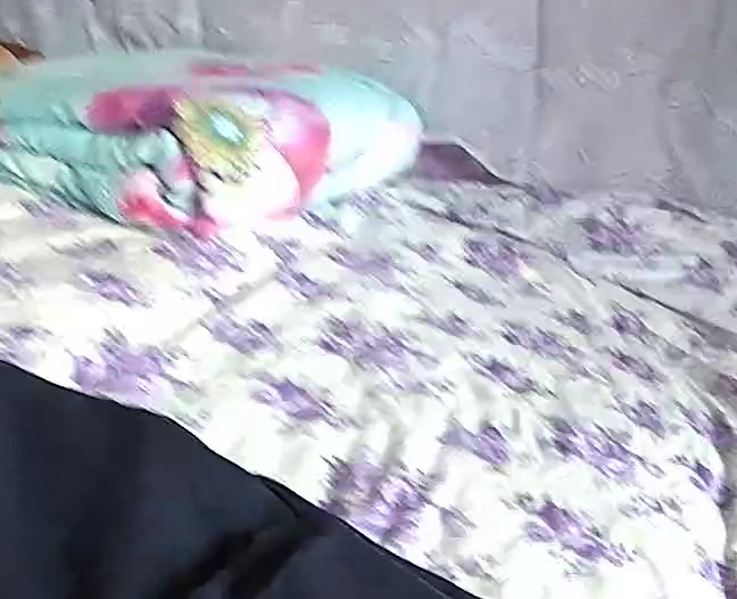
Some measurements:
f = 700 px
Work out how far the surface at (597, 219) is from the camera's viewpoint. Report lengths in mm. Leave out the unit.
735
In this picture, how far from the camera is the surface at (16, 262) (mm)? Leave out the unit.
434
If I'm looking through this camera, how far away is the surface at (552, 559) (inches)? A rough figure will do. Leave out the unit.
12
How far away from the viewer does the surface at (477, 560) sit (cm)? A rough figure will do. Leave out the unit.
29
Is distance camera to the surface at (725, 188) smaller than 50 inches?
yep
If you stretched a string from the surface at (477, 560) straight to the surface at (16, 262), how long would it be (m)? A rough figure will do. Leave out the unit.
0.35
